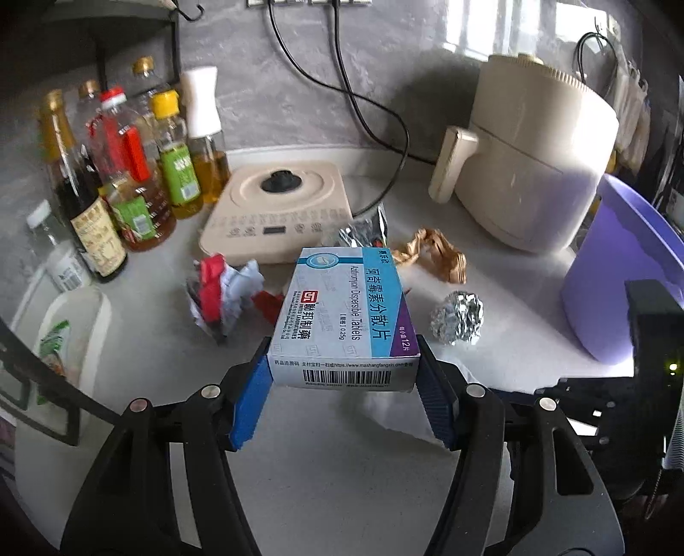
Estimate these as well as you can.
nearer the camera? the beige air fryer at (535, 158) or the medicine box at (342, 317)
The medicine box
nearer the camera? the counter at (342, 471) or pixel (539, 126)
The counter at (342, 471)
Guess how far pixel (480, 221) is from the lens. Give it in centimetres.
About 33.0 centimetres
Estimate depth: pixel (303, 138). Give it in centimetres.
About 38.9 centimetres
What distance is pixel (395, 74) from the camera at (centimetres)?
About 31.8 centimetres
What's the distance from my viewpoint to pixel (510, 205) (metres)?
About 0.276 metres
